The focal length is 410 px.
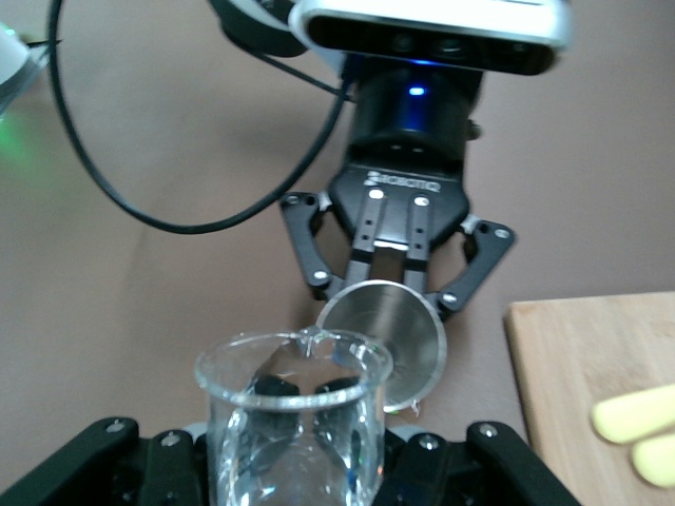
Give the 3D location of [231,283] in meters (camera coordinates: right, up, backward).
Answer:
(-0.093, -0.024, -0.351)

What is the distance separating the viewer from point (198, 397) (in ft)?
0.990

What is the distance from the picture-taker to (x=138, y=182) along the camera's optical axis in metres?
0.437

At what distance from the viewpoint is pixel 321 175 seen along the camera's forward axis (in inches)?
15.76

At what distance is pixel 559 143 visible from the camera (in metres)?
0.376

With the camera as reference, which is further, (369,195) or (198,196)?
(198,196)

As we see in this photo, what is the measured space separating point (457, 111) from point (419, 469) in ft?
0.587

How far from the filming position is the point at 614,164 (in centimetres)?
35.4

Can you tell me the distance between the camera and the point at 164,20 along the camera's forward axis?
62.6cm

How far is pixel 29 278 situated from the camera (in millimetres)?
390

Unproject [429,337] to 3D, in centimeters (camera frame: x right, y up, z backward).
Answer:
(3.8, -3.6, -17.4)

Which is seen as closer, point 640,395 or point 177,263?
point 640,395

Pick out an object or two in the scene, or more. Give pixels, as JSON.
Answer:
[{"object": "steel cone-shaped cup", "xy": [385, 343]}]

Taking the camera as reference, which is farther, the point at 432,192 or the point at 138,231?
the point at 138,231

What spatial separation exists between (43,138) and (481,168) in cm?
52.4

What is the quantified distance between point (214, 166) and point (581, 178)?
0.353 meters

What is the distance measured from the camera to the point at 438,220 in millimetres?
206

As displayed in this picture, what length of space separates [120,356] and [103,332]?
0.031 metres
